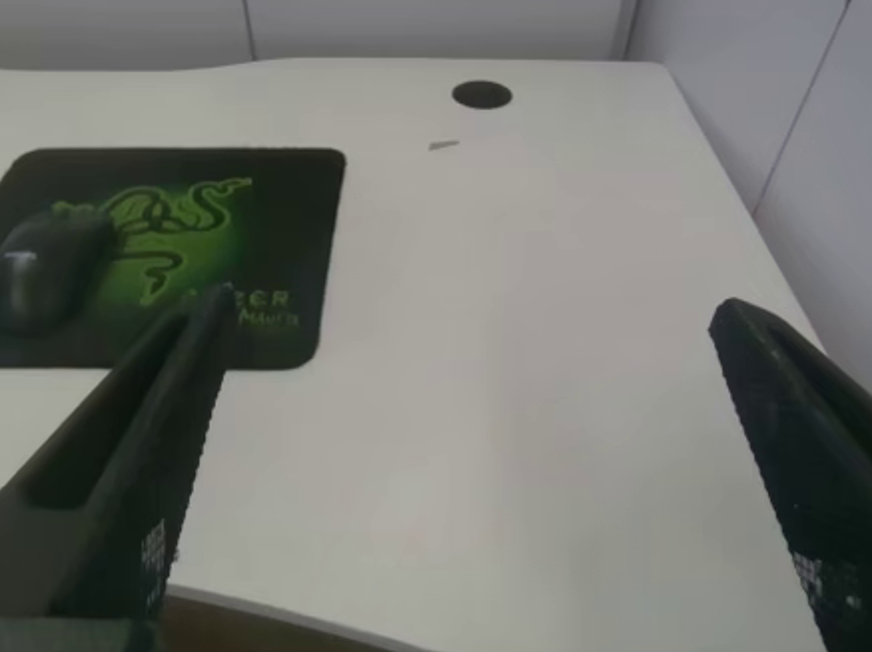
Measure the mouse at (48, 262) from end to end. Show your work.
True size ≈ 9.3 cm
Endpoints: (9, 332), (76, 215)
Size in pixels = √((76 - 9)² + (332 - 215)²) = 135 px
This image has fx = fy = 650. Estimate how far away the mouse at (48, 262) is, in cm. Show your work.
Depth = focal length × true size / size in pixels = 650 × 9.3 / 135 = 44.8 cm
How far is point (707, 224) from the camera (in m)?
0.490
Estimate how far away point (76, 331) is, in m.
0.409
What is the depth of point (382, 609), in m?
0.292
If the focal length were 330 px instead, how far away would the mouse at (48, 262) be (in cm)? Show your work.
Depth = focal length × true size / size in pixels = 330 × 9.3 / 135 = 22.7 cm
